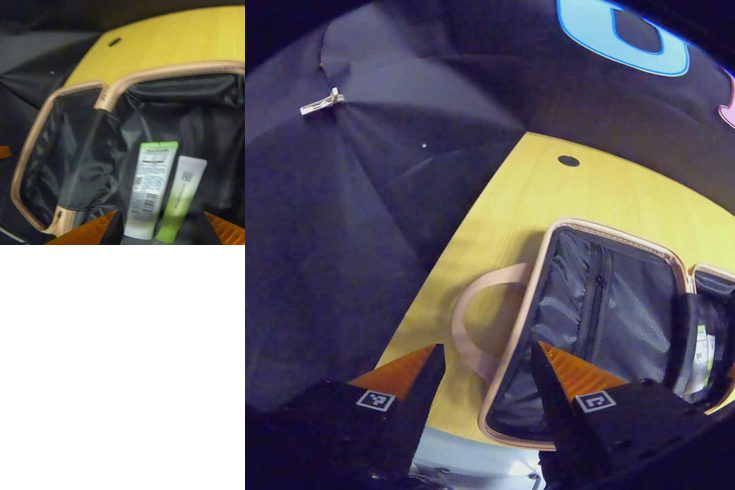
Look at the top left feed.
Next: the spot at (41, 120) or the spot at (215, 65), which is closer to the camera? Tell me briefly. The spot at (215, 65) is in front.
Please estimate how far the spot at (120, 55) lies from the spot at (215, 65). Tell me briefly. Straight line: 39.1 cm.
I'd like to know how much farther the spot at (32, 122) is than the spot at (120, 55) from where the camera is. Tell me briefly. Something like 17.4 cm.
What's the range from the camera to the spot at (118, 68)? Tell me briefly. It's roughly 50.4 cm from the lens.
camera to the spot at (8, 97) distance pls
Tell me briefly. It's about 58.1 cm away.
